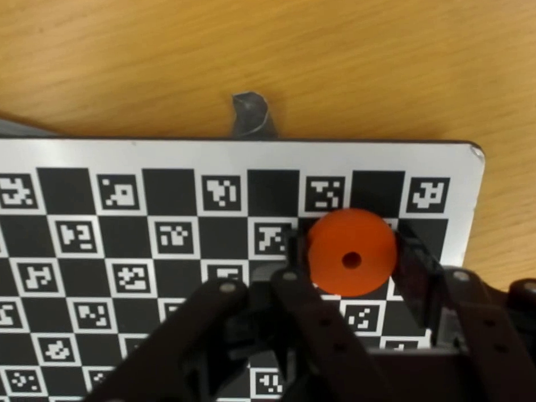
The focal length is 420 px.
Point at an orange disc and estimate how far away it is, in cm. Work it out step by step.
Location: (353, 246)
Edges: (307, 253), (396, 251)
Size in the image = √((396 − 307)² + (253 − 251)²) = 89 px
Actual size ≈ 3.3 cm
Distance = focal length × actual size ÷ size in the image = 420 × 3.3 ÷ 89 = 15.6 cm
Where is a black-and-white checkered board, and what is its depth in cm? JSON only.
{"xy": [72, 230], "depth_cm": 16.9}
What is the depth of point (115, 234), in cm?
17.0
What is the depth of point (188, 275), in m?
0.178
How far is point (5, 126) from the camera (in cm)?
16.6
